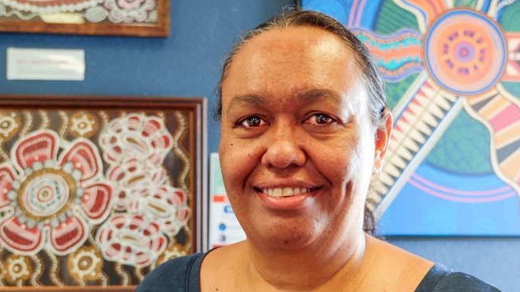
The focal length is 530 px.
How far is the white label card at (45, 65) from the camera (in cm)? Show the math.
Endpoints: (6, 63), (85, 64)
True size ≈ 19.2 cm
Apparent size = √((85 - 6)² + (64 - 63)²) = 79 px
Depth = focal length · true size / apparent size = 530 · 19.2 / 79 = 128.8 cm
